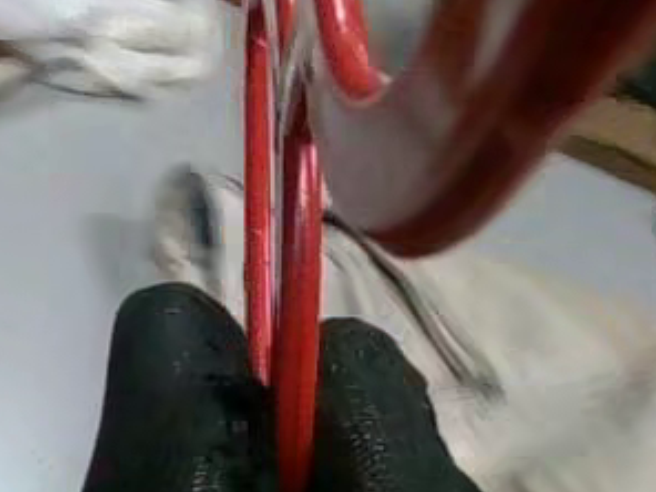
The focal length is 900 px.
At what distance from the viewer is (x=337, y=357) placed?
0.258 ft

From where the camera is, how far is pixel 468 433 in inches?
12.45

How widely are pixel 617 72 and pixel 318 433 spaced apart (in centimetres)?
3.4

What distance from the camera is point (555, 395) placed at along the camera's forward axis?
334 millimetres

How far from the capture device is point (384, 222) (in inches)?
2.59

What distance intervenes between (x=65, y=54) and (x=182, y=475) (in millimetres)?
474

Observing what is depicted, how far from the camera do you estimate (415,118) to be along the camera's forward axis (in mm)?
63

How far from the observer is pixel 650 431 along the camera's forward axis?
0.288 meters

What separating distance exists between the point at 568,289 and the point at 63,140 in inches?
9.82

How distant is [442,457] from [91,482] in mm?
27

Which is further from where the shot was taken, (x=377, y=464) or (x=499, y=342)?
(x=499, y=342)

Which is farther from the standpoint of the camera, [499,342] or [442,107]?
[499,342]

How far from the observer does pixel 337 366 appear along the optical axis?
77 millimetres

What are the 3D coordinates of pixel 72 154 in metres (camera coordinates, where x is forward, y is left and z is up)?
(0.430, 0.127, 0.045)

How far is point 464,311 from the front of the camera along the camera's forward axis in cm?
36.7

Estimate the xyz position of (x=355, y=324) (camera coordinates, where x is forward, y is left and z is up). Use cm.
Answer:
(8.6, -0.2, -0.8)

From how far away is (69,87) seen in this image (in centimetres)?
49.6

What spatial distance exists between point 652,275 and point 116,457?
52.8 centimetres

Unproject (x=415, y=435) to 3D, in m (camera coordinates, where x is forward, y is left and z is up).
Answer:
(0.071, -0.007, -0.015)
